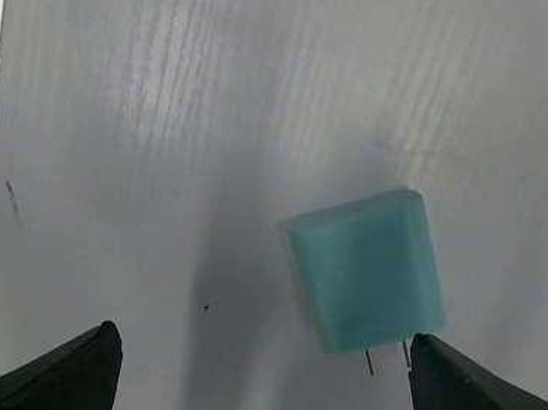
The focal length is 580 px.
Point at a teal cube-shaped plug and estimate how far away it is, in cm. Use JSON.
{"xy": [365, 271], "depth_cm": 17.9}
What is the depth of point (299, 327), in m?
0.207
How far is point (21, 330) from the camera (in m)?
0.209
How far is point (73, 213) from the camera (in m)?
0.197
